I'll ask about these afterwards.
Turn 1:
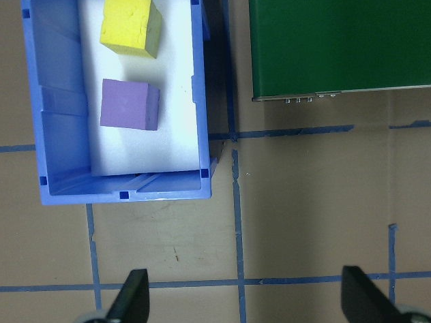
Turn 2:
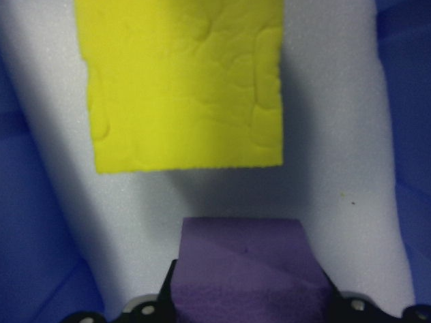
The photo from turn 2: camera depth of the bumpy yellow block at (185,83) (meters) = 0.092
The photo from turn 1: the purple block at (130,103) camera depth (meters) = 0.407
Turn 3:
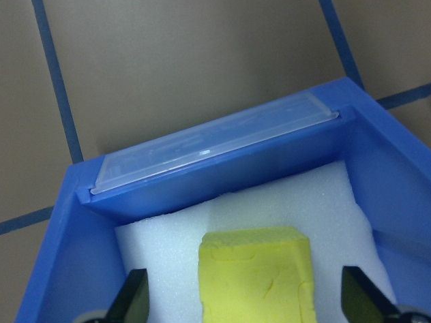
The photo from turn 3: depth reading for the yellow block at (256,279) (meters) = 0.158
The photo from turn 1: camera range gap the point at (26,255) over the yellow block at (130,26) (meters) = 0.148
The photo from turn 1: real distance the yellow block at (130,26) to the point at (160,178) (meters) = 0.202
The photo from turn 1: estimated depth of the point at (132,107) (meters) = 0.408
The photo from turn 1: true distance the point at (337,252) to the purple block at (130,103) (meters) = 0.391
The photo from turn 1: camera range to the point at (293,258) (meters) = 0.512
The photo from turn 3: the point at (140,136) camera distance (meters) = 0.267
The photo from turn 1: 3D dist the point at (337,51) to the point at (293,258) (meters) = 0.318
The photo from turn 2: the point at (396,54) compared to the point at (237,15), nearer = point at (237,15)
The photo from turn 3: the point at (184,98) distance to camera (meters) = 0.267
